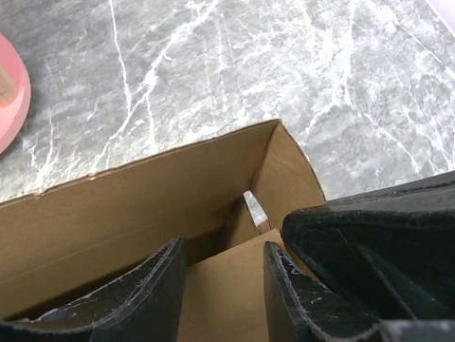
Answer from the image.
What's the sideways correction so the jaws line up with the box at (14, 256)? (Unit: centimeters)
Left: 7.4 centimeters.
